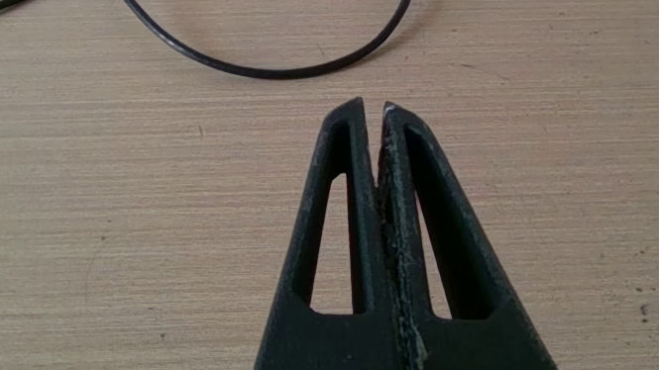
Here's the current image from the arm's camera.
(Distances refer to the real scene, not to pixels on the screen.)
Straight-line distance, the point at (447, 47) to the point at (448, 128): 6.5 cm.
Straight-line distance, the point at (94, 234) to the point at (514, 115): 22.2 cm.
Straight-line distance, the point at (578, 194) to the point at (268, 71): 17.6 cm.
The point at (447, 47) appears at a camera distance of 37.6 cm.
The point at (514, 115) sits 34.4 cm from the camera.
